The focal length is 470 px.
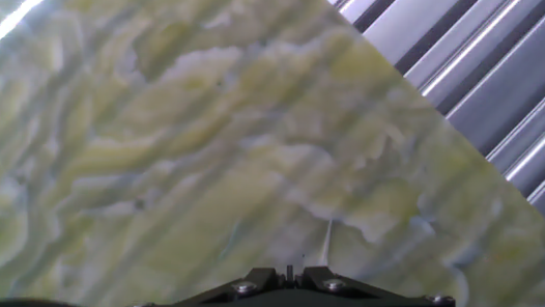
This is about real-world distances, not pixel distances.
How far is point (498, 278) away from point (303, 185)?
0.478 feet

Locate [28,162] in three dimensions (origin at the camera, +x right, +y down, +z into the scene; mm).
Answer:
(-164, 6, 328)

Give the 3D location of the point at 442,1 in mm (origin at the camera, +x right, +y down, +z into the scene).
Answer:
(116, -104, 313)

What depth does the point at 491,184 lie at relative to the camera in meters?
0.311

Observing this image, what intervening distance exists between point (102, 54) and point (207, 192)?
118mm

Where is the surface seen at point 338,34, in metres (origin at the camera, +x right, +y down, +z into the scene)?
(0.045, -0.081, 0.315)

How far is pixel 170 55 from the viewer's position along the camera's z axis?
0.322m

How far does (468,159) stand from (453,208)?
35 millimetres

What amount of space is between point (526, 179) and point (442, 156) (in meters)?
0.059

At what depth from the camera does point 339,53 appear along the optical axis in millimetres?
316

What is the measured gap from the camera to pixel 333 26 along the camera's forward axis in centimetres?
31.6

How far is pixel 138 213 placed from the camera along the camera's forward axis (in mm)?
324

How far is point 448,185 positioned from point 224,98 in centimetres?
16.3

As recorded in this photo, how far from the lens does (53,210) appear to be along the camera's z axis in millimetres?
327

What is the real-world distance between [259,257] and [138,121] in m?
0.124

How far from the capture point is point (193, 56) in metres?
0.321

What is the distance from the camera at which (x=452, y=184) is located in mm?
312

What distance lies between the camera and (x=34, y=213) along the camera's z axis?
1.075ft
